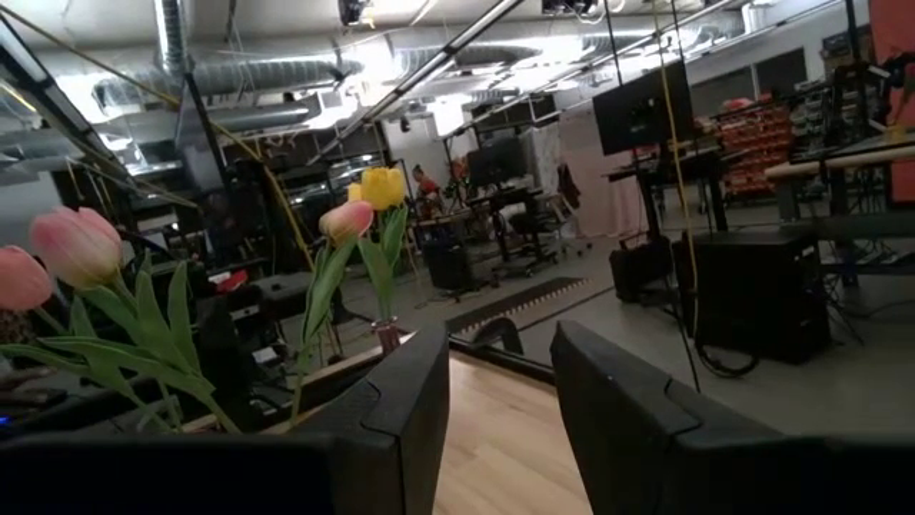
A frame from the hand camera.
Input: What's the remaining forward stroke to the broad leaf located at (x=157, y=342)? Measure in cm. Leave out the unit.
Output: 16.5
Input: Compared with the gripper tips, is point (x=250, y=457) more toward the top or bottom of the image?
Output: bottom
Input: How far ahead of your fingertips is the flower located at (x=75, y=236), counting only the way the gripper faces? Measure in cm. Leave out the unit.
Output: 14.4
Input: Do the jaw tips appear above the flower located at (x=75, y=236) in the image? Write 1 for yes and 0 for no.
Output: 0
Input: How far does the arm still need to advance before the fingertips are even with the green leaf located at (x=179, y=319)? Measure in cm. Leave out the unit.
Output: 19.6
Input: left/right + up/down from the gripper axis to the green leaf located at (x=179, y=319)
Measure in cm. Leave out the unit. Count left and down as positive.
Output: [+21.3, +10.0]
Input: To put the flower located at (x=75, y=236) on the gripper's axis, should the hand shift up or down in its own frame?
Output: down
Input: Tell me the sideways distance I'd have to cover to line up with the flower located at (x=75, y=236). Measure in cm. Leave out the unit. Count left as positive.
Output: +22.4
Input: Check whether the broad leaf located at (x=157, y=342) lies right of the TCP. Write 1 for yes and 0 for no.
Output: 0
